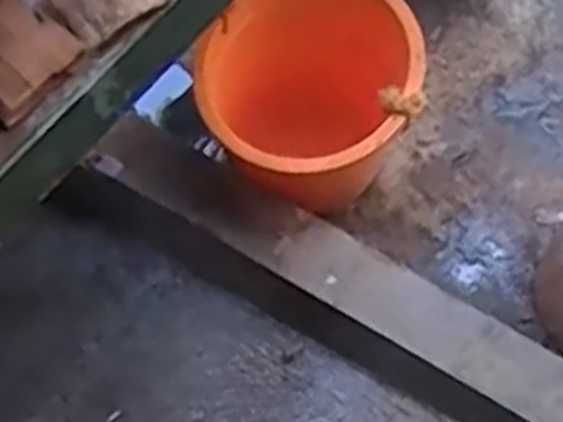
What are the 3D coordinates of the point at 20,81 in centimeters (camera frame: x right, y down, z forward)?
(-22.0, -10.9, 80.0)

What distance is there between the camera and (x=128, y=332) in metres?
1.389

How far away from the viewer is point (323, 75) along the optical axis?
141.3 centimetres

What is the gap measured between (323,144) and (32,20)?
0.707 metres

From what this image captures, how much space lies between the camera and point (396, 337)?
1.285 m

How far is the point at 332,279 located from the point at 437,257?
24.1 cm

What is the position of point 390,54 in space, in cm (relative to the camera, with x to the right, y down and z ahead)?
(16.3, -23.3, 139.8)

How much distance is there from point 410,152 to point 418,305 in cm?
33.6

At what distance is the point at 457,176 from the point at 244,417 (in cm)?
52.5

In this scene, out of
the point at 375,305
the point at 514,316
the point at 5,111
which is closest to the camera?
the point at 5,111

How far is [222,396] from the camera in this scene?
135.6 cm

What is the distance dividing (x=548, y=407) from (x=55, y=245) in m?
0.753

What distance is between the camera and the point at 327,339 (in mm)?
1357

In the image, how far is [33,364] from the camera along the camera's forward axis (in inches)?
54.42

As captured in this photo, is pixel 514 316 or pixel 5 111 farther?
pixel 514 316

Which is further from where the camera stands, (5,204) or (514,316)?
(514,316)

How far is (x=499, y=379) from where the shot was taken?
124.7 cm

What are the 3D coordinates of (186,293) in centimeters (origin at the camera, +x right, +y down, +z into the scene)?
(-14.1, 12.4, 139.0)

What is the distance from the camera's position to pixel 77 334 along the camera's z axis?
4.564 ft

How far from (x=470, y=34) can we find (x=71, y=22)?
37.15 inches

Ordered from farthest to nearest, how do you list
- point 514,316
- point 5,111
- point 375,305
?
point 514,316
point 375,305
point 5,111

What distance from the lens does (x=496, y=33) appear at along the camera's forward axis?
1623 millimetres
